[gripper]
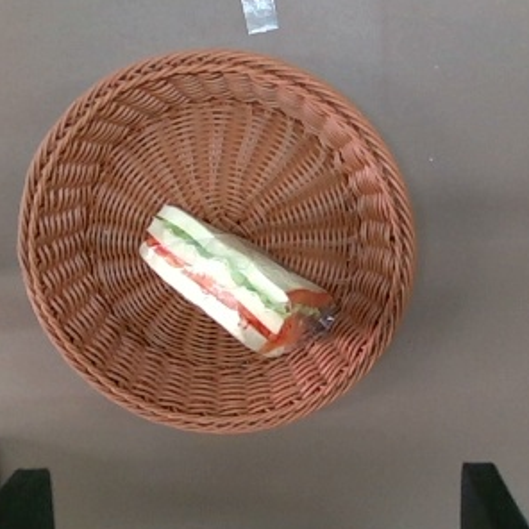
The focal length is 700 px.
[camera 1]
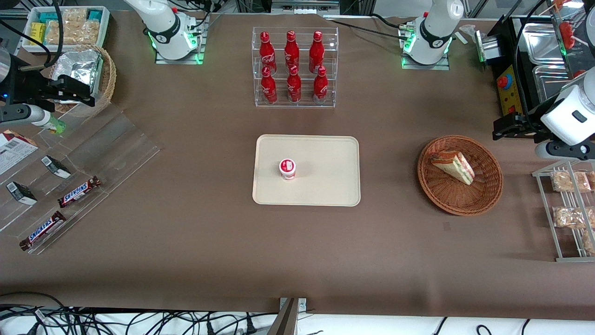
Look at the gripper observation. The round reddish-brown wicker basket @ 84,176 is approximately 29 centimeters in width.
